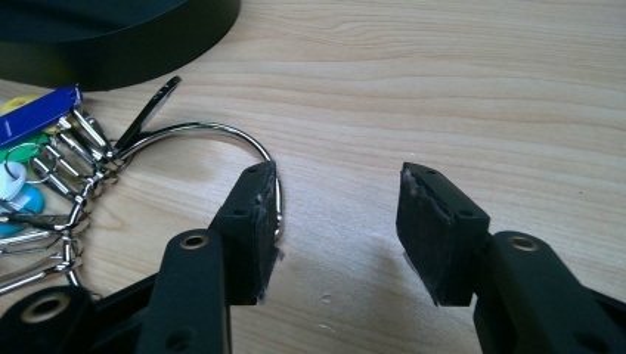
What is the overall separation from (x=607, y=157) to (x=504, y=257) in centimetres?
11.9

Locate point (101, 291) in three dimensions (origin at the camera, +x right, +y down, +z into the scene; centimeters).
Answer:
(-7.7, 4.2, 11.5)

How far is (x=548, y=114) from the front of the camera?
0.152m

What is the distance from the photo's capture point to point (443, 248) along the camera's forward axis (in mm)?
73

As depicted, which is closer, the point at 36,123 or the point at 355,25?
the point at 36,123

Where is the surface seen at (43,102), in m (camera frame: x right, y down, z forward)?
(-0.131, -0.036, 0.155)

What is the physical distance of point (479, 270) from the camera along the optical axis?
69mm

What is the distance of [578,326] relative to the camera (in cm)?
4.7

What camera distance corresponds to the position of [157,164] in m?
0.145

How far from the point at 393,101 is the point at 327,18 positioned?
0.081 meters

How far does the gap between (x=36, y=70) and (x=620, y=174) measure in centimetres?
27.9

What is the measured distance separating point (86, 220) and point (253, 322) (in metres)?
0.080

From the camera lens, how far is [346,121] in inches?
6.07

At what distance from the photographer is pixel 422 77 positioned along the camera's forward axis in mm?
168

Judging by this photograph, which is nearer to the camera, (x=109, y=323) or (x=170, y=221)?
(x=109, y=323)

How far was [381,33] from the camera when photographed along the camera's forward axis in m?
0.191

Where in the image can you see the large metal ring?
[222,133]

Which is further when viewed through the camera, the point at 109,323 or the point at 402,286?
the point at 402,286
